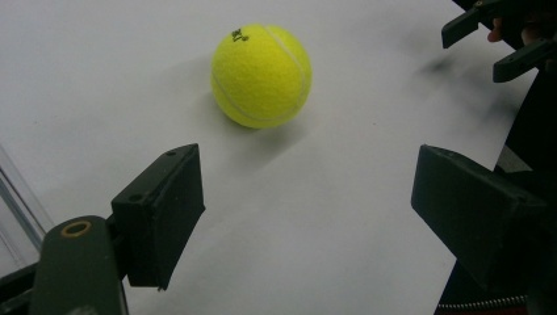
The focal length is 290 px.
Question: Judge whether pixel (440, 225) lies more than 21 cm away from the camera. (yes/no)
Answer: no

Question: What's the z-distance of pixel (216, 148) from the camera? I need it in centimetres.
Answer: 19.2 cm

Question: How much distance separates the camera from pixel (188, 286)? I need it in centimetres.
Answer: 14.9 cm

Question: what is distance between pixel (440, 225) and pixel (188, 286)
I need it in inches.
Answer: 4.9 in

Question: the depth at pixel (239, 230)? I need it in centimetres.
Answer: 17.2 cm

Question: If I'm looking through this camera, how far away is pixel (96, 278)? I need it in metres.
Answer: 0.051 m

